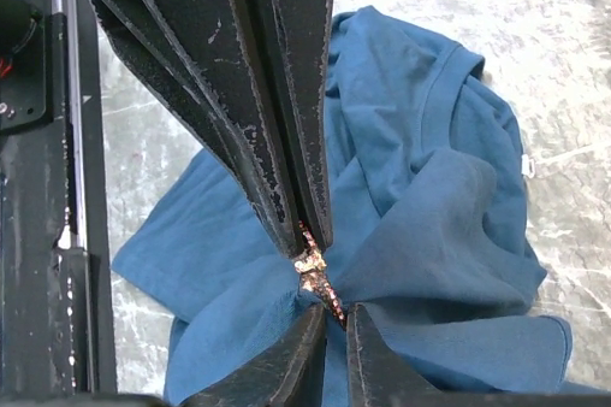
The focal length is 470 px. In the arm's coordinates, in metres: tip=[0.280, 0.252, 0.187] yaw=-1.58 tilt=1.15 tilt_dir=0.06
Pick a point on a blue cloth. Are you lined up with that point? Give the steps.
Blue cloth: at (429, 249)
Spot straight below the gripper: (334, 315)
Error right in the image ≈ 0.030 m
Error up in the image ≈ 0.040 m
Image right, in the arm's axes = (cos(yaw), sin(yaw)) = (cos(-1.58), sin(-1.58)) = (-0.009, -1.000)
Image up, in the arm's axes = (-sin(yaw), cos(yaw)) = (1.000, -0.009)
Move = error right × image right + error up × image up = 0.030 × (-0.009, -1.000) + 0.040 × (1.000, -0.009) = (0.040, -0.030) m
New position = tip + move = (0.280, 0.252) + (0.040, -0.030) = (0.320, 0.222) m
Distance to move = √(0.040² + (-0.030)²) = 0.050 m
Lined up (within 0.02 m)? 0.050 ≥ 0.02, so no
